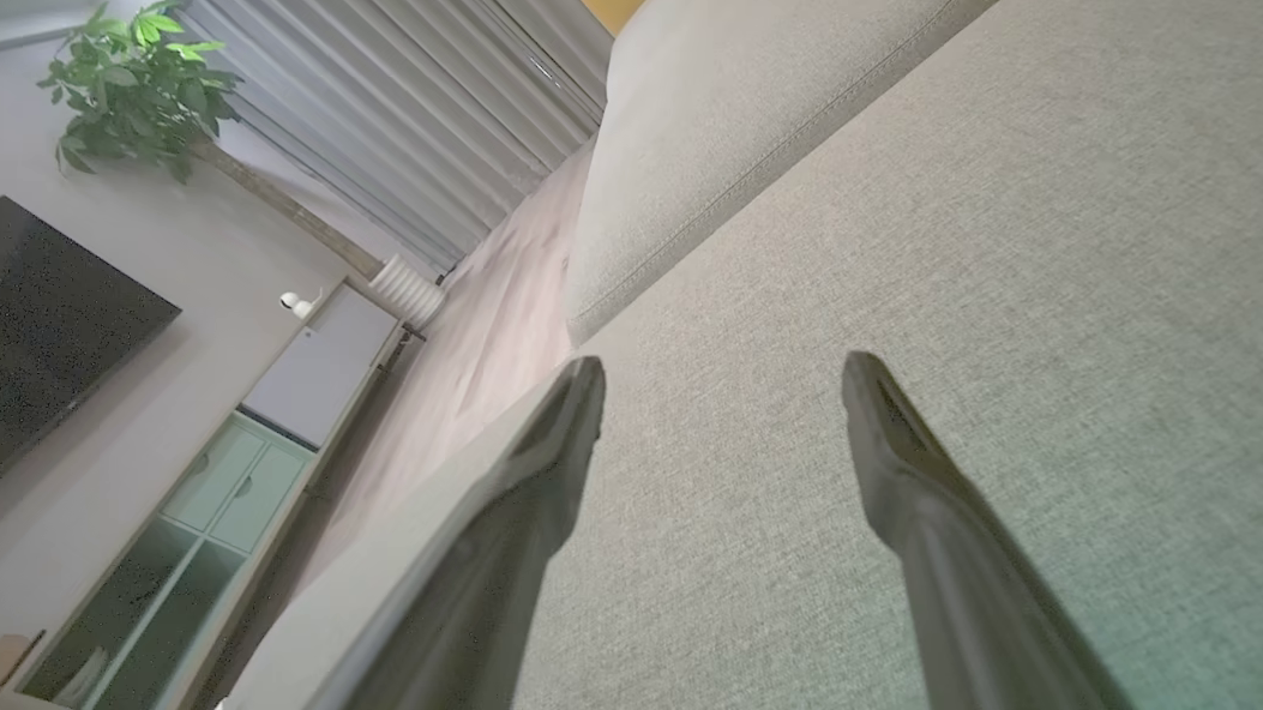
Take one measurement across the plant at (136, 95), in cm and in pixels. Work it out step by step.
Real size ≈ 70.6 cm
Edges: (79, 170), (179, 41)
Apparent size = √((179 − 79)² + (170 − 41)²) = 163 px
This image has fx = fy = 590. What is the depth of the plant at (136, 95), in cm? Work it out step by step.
Depth = focal length × real size ÷ apparent size = 590 × 70.6 ÷ 163 = 255.5 cm
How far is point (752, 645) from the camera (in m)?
0.17
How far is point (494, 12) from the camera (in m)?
3.15
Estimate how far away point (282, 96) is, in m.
3.22
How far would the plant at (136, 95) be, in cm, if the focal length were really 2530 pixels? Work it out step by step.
Depth = focal length × real size ÷ apparent size = 2530 × 70.6 ÷ 163 = 1095.8 cm
